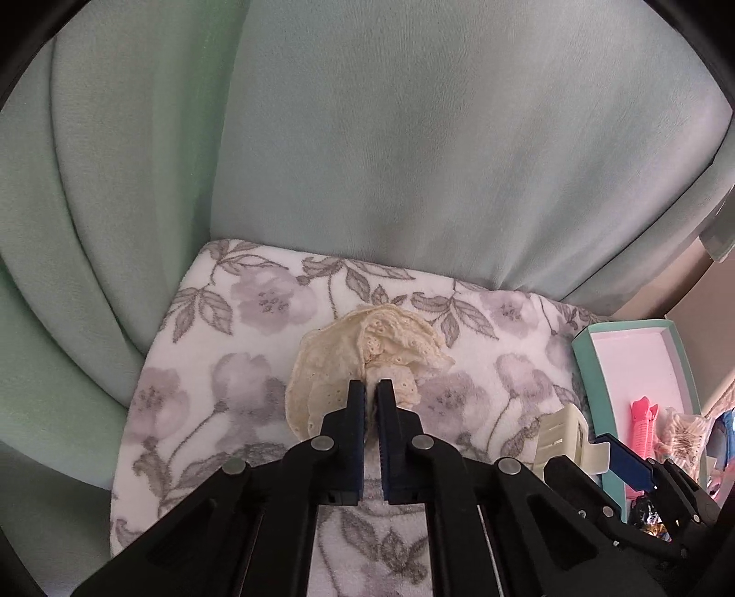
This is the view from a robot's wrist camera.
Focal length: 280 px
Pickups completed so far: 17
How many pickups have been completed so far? So far, 17 pickups have been completed.
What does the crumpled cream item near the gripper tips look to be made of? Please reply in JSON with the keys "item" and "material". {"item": "crumpled cream item", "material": "fabric with eyelet holes"}
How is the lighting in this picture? Soft and fairly even
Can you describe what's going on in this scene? A black two-fingered gripper reaches toward a crumpled cream piece of fabric with small eyelet holes, lying on a white cloth with a greyish-purple flower pattern. Smooth grey-green upholstery rises behind and to the left. On the right, an open teal-edged box holds a few small items, including something bright pink.
what is distance between the floral blanket at pixel (221, 340) and the point at (346, 463) 157 millimeters
